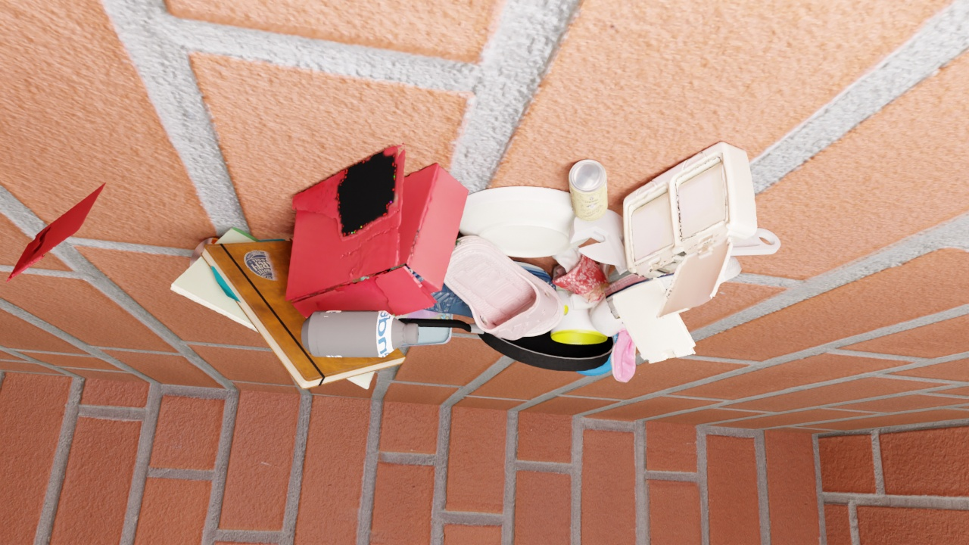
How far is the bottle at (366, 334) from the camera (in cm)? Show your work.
Endpoints: (301, 334), (417, 334)
Physical span ≈ 11.4 cm
Span in pixels = 417 - 301 = 116 px
Focal length ≈ 690 px
Distance = focal length · physical span / span in pixels = 690 · 11.4 / 116 = 67.8 cm
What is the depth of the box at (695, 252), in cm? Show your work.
Endpoints: (706, 148), (683, 356)
Physical span ≈ 20.0 cm
Span in pixels = √((706 - 683)² + (356 - 148)²) = 209 px
Distance = focal length · physical span / span in pixels = 690 · 20.0 / 209 = 66.0 cm
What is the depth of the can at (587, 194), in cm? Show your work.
Endpoints: (585, 159), (590, 221)
Physical span ≈ 6.5 cm
Span in pixels = √((590 - 585)² + (221 - 159)²) = 62 px
Distance = focal length · physical span / span in pixels = 690 · 6.5 / 62 = 72.3 cm
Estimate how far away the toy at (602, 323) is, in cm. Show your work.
Endpoints: (586, 256), (586, 376)
Physical span ≈ 16.3 cm
Span in pixels = 376 - 256 = 120 px
Distance = focal length · physical span / span in pixels = 690 · 16.3 / 120 = 93.7 cm
